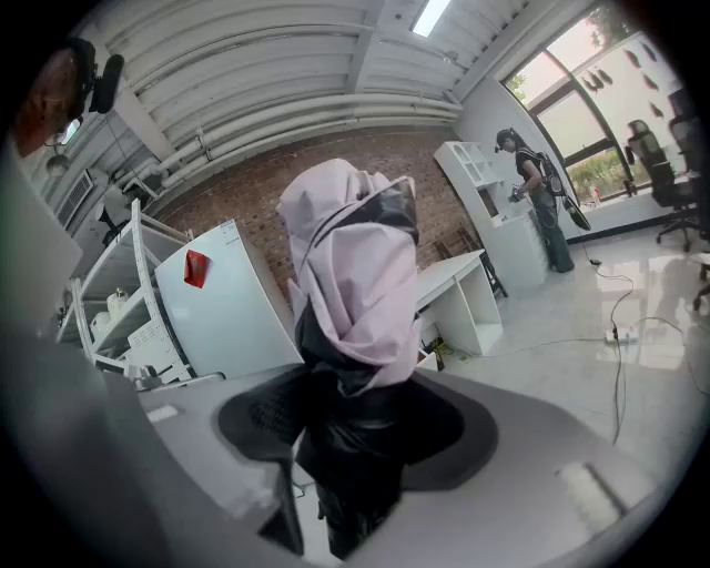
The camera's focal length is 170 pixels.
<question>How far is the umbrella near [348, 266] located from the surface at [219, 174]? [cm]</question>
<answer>195.6cm</answer>
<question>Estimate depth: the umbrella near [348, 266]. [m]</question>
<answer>0.078m</answer>
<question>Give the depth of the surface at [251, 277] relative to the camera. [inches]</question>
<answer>25.7in</answer>
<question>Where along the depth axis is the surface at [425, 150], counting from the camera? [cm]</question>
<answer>175.3cm</answer>
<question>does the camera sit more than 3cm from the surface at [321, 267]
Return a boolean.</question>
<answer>true</answer>
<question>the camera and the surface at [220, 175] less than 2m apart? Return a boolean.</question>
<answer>true</answer>
